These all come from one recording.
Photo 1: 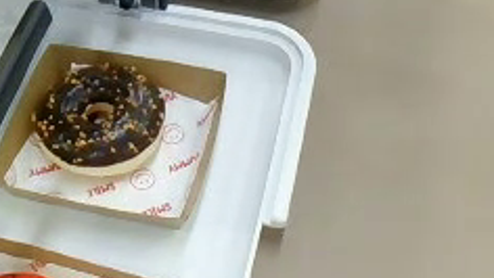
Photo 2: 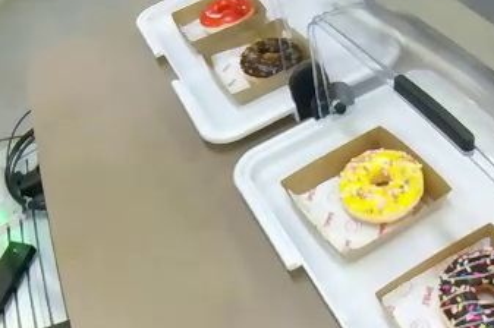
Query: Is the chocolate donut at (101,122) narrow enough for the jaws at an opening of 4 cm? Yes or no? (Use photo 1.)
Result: no
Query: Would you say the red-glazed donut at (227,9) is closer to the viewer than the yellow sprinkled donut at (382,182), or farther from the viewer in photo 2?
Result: farther
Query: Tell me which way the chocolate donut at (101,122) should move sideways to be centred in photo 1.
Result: right
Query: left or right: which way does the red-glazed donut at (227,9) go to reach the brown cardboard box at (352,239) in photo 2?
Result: right
